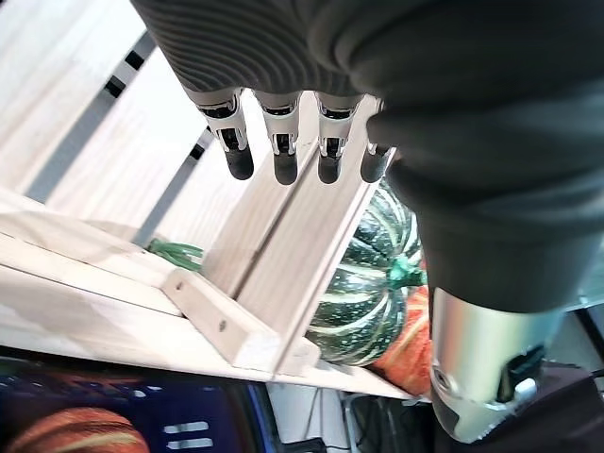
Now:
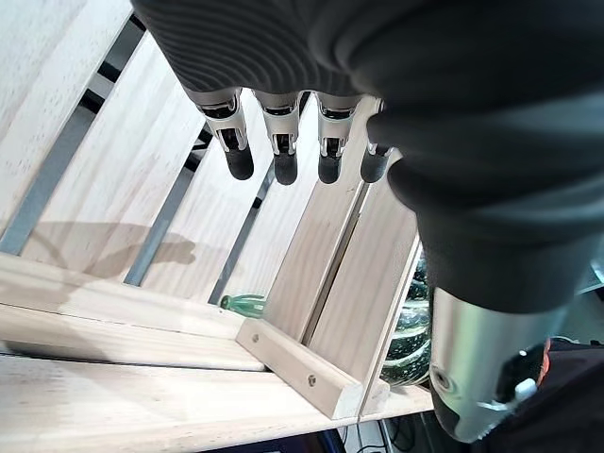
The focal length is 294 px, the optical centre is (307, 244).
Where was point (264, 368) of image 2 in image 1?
[180, 314]
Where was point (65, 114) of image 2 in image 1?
out of view
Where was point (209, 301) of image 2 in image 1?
[134, 240]
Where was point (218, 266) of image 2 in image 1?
[147, 203]
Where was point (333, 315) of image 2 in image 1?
[267, 268]
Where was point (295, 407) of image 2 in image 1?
[191, 346]
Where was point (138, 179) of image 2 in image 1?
[52, 83]
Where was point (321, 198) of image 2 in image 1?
hidden
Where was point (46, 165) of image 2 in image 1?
out of view
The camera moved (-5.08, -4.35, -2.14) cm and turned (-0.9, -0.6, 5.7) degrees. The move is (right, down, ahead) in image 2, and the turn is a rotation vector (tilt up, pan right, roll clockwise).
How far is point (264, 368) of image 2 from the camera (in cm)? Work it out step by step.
Match in image 1: (180, 314)
Lens distortion: small
Without the rotation = (180, 314) rotated by (0.9, 0.6, -5.7) degrees = (191, 321)
Disparity in x = 191 - 264 = -73 px
Pixels from centre = 191 - 307 = -116 px
Depth = (focal length * move right - pixels from centre * move ahead) / disparity = (294 * (-5.08) - (-116) * (-2.14)) / (-73) = (-1493.52 - 248.24) / (-73) = -1741.76 / (-73) = 23.9 cm
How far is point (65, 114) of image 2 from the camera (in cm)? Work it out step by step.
Match in image 1: out of view, so can't triangulate
Depth by eye: about 17.3 cm
